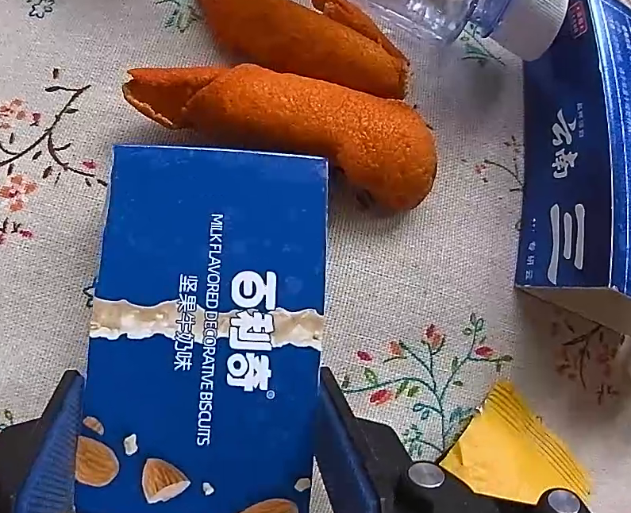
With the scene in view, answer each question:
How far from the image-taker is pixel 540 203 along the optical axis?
145 mm

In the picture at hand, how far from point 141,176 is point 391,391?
8.7cm

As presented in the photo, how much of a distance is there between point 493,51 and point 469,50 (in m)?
0.01

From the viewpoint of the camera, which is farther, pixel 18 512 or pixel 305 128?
pixel 305 128

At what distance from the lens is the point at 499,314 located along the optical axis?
143 millimetres

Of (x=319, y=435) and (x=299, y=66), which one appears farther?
(x=299, y=66)

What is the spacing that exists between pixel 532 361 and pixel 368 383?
5.7 centimetres

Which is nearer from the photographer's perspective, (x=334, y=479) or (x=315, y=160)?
(x=334, y=479)

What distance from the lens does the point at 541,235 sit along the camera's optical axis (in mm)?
141

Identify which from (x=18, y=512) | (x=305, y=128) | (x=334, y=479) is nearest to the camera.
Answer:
(x=18, y=512)

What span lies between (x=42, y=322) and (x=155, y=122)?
6.6cm

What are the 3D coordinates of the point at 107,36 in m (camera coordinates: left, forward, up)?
(0.063, 0.136, 0.072)

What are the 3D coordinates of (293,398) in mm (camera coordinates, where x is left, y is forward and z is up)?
(4, 107, -32)

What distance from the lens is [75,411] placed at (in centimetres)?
9.4

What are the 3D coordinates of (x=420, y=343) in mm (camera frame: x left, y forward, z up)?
(-30, 136, -24)

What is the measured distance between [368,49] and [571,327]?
0.357 feet

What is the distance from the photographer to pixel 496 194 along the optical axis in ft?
0.49

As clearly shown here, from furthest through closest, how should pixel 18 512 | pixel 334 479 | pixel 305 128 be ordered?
pixel 305 128, pixel 334 479, pixel 18 512

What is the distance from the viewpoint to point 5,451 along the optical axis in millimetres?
72

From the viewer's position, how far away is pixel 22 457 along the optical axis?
7.1 cm

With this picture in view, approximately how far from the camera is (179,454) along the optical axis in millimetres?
99

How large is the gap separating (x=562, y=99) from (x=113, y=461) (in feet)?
0.54

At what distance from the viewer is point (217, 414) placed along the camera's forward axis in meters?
0.10
